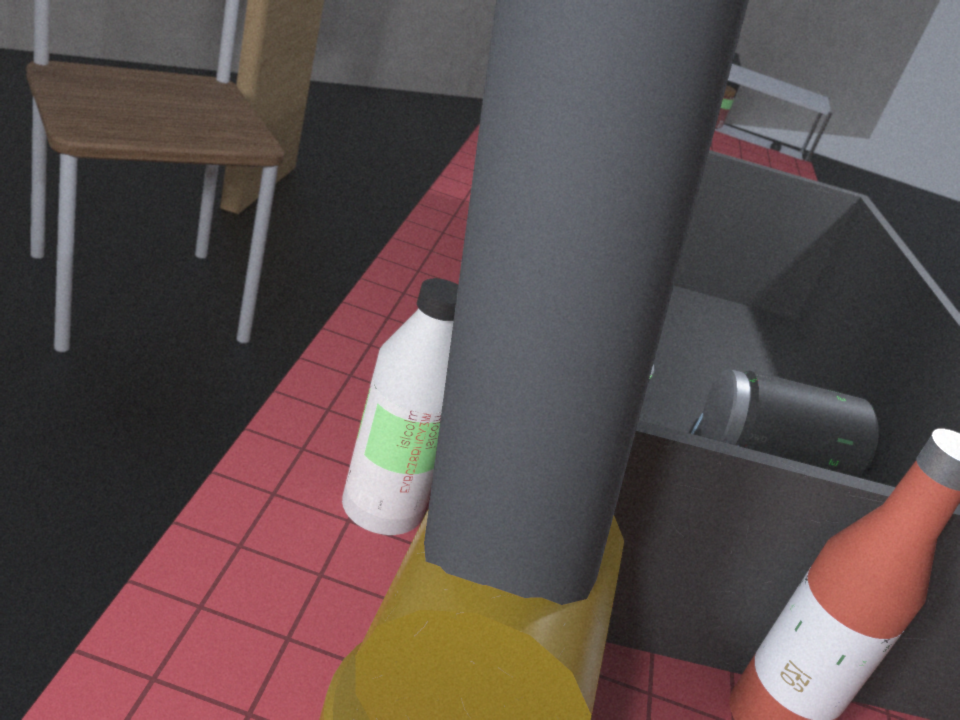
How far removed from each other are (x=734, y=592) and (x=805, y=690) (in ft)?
0.23

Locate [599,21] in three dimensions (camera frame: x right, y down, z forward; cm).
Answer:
(3.6, -10.1, 27.9)

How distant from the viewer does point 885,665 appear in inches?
24.45

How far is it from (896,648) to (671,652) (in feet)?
0.48

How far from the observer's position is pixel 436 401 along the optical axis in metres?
0.59

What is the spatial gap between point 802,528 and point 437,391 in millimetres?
238

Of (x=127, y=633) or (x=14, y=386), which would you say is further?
(x=14, y=386)

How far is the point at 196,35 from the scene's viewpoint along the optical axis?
3.42 m

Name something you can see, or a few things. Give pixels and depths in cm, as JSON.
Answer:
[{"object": "bottle", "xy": [403, 418], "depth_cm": 60.0}]

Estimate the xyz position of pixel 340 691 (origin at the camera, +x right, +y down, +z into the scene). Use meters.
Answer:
(-0.074, 0.177, 0.497)

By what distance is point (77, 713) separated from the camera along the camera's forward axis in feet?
1.59

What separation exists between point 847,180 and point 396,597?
4.74m

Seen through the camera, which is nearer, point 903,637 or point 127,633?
point 127,633

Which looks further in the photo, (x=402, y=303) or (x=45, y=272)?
(x=45, y=272)

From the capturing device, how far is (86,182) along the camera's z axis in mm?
2533

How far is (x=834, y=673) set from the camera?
542 mm

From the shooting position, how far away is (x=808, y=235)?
1.09 meters

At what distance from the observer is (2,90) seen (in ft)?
9.43
